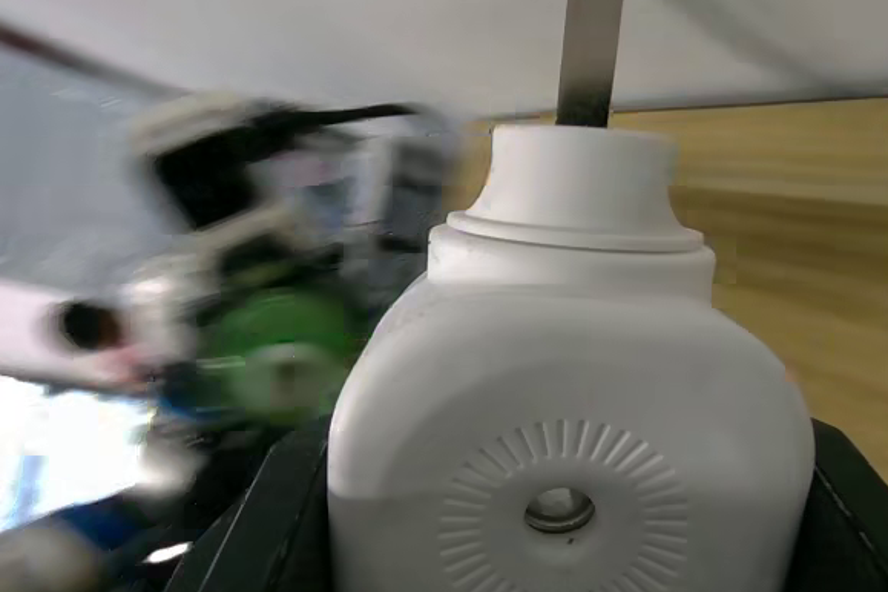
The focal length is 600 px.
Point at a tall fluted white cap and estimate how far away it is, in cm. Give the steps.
Position in the image: (568, 187)
Endpoints: (573, 247), (583, 128)
Apparent size = √((583 − 573)² + (247 − 128)²) = 119 px
Physical size ≈ 1.3 cm
Depth = focal length × physical size ÷ apparent size = 600 × 1.3 ÷ 119 = 6.6 cm
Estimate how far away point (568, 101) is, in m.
0.082
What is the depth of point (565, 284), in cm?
6.8
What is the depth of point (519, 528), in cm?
7.0
